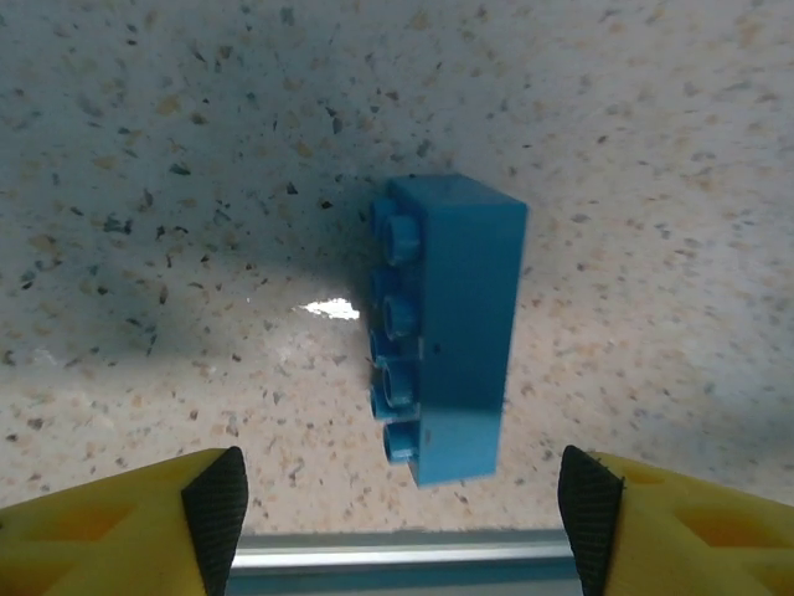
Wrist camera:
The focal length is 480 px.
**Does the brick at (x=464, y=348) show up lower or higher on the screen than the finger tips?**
Higher.

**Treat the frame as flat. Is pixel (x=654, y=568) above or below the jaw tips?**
Below.

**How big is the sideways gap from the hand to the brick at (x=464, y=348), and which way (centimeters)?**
Right by 1.2 cm.

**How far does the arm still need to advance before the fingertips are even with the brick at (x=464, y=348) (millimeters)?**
13 mm.

